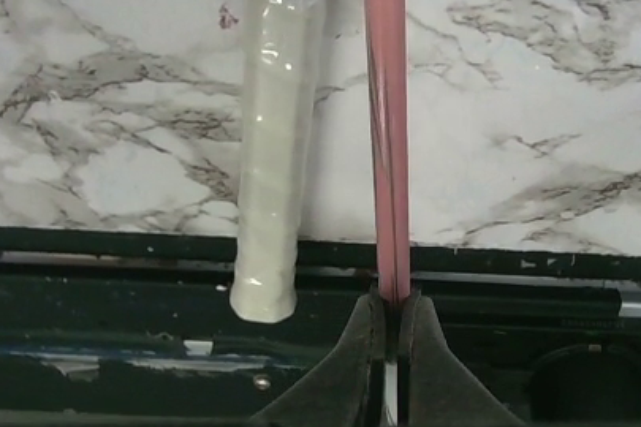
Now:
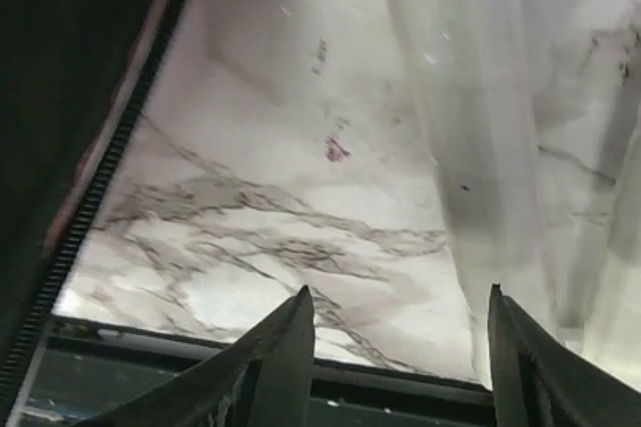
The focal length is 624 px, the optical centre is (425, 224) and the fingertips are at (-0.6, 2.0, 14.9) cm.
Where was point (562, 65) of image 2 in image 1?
out of view
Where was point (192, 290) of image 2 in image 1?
[87, 175]
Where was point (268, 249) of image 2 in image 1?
[164, 121]
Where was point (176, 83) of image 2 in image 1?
out of view
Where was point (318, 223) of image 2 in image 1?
[211, 91]
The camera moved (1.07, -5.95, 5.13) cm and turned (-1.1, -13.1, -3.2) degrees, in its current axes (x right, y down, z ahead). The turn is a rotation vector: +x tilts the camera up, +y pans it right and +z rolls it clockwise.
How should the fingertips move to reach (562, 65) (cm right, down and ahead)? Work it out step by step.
In image 1: out of view, so can't triangulate
Depth ≈ 14.6 cm
Right of the camera = (x − centre x) × depth / focal length = (562 − 425) × 14.6 / 624 = 3.2 cm
Down from the camera = (y − centre y) × depth / focal length = (65 − 224) × 14.6 / 624 = -3.7 cm
Offset = (right, down, depth) − fingertips = (3.2, -3.7, 14.6) − (-0.6, 2.0, 14.9) = (3.8, -5.7, -0.3) cm
Would closing now pinch that exact spot? no
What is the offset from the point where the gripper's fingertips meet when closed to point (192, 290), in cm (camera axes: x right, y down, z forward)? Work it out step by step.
In image 1: (87, 175)
Lens distortion: small
Corrected for the turn = (87, 175) rotated by (1.1, 13.1, 3.2) degrees = (256, 154)
Shift in y = 154 − 290 = -136 px
Pixels from centre = 154 − 224 = -70 px
Depth = (focal length × move down − pixels from centre × move ahead) / shift = (624 × (-5.95) − (-70) × 5.13) / (-136) = (-3712.8 − (-359.1)) / (-136) = -3353.7 / (-136) = 24.7 cm
Right of the camera = (x − centre x) × depth / focal length = (192 − 425) × 24.7 / 624 = -9.2 cm
Down from the camera = (y − centre y) × depth / focal length = (290 − 224) × 24.7 / 624 = 2.6 cm
Offset = (right, down, depth) − fingertips = (-9.2, 2.6, 24.7) − (-0.6, 2.0, 14.9) = (-8.6, 0.6, 9.8) cm
Would closing now pinch that exact spot? no
